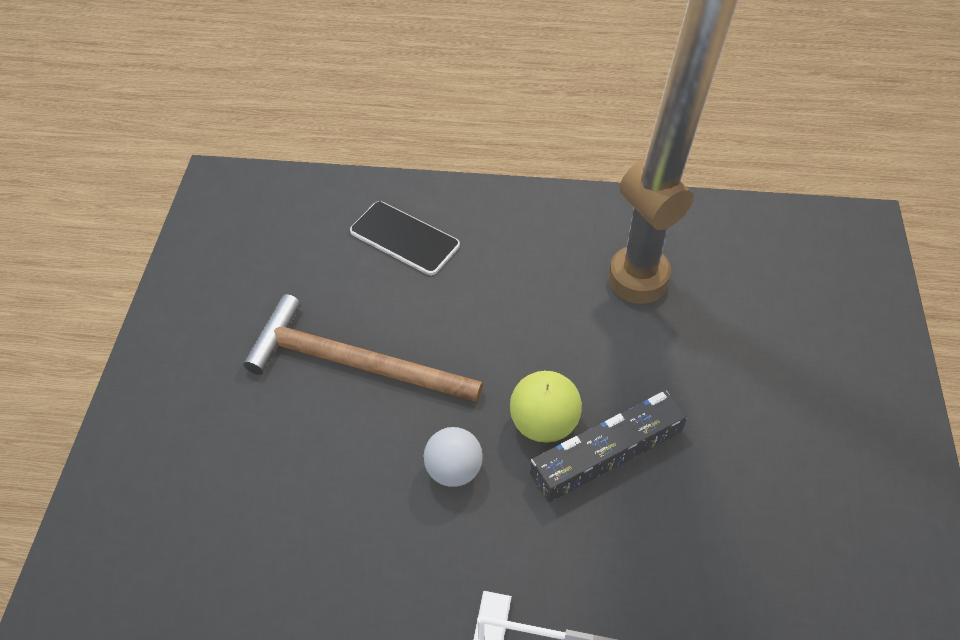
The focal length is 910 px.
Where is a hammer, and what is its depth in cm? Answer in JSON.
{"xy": [349, 355], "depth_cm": 112.5}
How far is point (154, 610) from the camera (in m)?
0.965
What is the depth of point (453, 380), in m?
1.100
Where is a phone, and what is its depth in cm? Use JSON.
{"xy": [405, 238], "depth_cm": 125.8}
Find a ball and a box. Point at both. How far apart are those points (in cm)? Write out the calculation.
Ball: at (453, 456), depth ≈ 99.8 cm
Box: at (607, 445), depth ≈ 103.2 cm
Gap in the image plane ≈ 17.4 cm
Depth gap = 103.2 − 99.8 = 3.4 cm
Distance = √(gap in the image plane² + depth gap²) = √(17.4² + 3.4²) = 17.7 cm
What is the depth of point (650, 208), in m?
1.053
